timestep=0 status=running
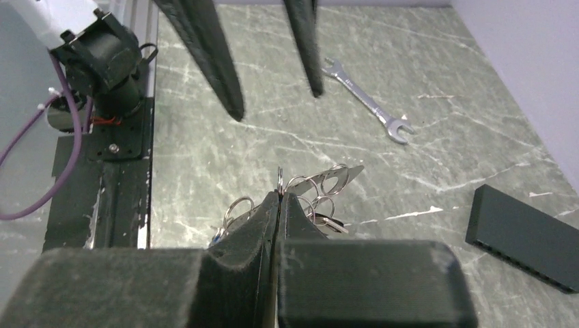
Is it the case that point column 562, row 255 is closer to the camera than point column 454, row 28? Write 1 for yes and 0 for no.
1
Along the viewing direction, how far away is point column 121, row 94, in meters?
About 0.414 m
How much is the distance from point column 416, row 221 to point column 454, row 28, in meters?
About 0.524 m
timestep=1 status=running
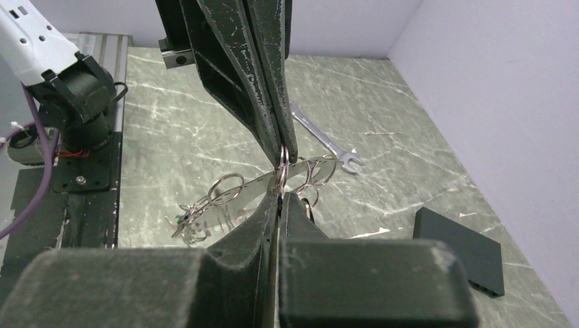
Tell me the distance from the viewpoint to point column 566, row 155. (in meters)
About 0.510 m
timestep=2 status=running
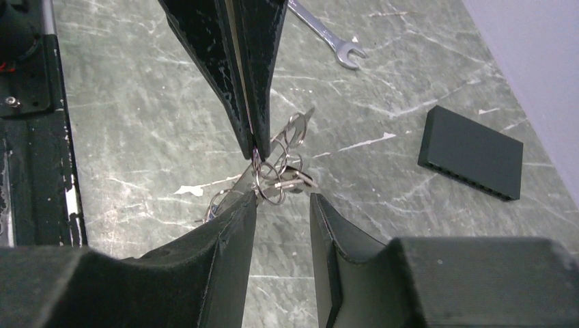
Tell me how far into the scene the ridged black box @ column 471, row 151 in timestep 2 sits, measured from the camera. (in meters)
About 0.450 m
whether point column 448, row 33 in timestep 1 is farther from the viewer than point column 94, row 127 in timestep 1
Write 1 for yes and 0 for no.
1
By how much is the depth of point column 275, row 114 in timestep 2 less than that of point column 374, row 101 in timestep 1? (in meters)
0.323 m
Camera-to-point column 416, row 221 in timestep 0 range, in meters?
About 0.451 m
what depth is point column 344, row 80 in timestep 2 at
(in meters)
About 0.472 m
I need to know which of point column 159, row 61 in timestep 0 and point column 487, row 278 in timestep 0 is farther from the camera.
Point column 159, row 61 in timestep 0
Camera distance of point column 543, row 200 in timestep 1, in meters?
About 0.547 m
